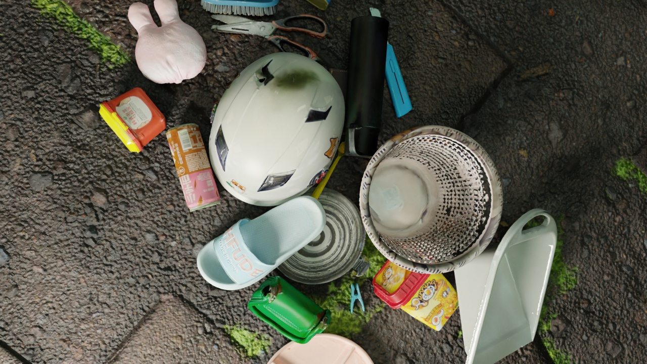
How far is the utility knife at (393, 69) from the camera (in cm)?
88.4
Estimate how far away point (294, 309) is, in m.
0.764
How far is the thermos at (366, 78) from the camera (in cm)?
81.9
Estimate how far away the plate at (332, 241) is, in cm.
83.6
